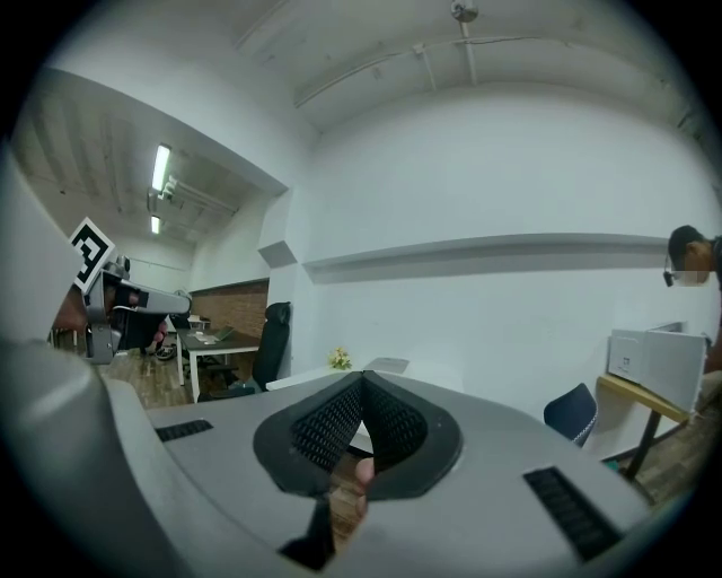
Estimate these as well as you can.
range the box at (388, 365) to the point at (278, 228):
125.6cm
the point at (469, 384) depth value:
76.5cm
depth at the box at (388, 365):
82.9cm
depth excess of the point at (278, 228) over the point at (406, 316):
23.5cm
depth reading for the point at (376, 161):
108.3cm
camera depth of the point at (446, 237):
79.9cm
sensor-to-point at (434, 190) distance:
85.4cm
